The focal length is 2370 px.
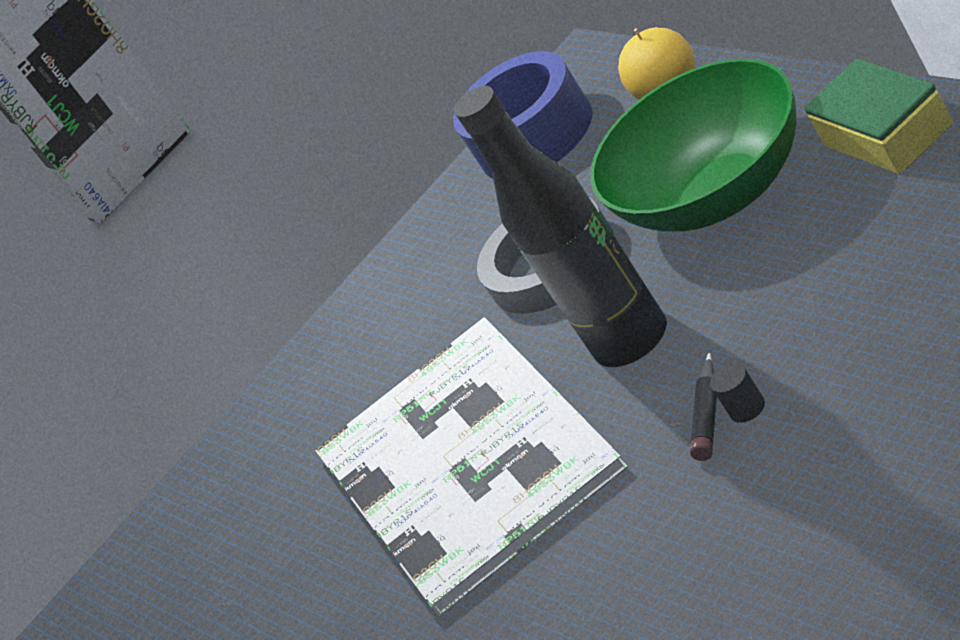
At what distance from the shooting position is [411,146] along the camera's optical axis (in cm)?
362.1

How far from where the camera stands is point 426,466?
66.95 inches

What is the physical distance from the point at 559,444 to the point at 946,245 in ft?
0.971

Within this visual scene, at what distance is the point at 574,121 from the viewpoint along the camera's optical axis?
6.307ft

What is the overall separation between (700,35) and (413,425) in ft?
5.876

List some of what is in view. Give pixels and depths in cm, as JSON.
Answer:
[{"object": "sponge", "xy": [879, 115], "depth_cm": 167.8}, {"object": "bottle", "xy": [564, 238], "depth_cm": 161.8}]

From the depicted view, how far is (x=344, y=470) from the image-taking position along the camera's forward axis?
1748 mm

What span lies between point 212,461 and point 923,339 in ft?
1.972

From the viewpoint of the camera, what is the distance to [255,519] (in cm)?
178.2

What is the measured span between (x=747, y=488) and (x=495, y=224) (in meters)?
0.447

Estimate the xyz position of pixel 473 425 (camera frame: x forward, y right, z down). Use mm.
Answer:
(1707, -5, 76)

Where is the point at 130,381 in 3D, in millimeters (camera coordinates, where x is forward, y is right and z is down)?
(3545, -522, 92)

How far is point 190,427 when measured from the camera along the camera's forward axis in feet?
11.059

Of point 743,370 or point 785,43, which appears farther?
point 785,43

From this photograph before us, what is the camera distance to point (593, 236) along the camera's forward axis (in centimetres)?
163.0

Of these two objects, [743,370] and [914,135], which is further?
[914,135]

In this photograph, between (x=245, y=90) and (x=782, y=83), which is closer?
(x=782, y=83)

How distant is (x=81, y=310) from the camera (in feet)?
12.398
